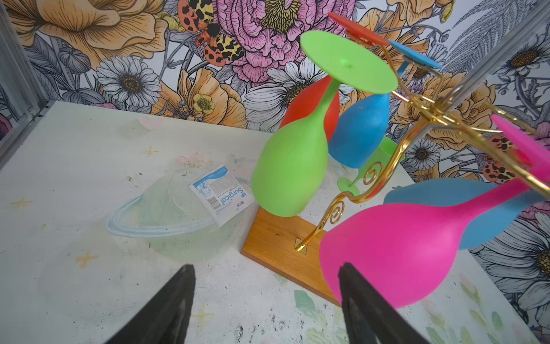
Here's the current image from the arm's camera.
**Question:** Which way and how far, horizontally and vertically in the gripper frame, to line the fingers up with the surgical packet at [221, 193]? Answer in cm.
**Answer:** left: 10.3 centimetres, then down: 15.1 centimetres

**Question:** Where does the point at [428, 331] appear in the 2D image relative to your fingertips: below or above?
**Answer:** below

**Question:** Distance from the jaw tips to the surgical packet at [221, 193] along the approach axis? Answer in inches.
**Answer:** 11.3 inches

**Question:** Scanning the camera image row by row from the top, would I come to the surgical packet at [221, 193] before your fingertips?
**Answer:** yes

